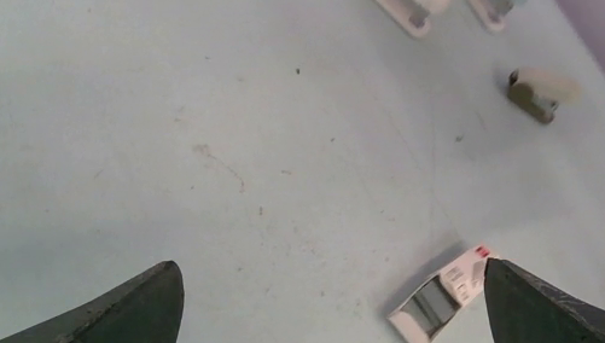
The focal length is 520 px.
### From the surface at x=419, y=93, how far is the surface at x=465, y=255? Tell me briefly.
roughly 167 millimeters

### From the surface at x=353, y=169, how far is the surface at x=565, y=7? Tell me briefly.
roughly 585 millimeters

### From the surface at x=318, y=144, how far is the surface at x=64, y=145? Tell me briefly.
roughly 163 millimeters

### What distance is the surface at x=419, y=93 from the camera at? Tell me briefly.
461 millimeters, roughly.

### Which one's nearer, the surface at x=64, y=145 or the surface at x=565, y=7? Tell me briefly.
Going with the surface at x=64, y=145.

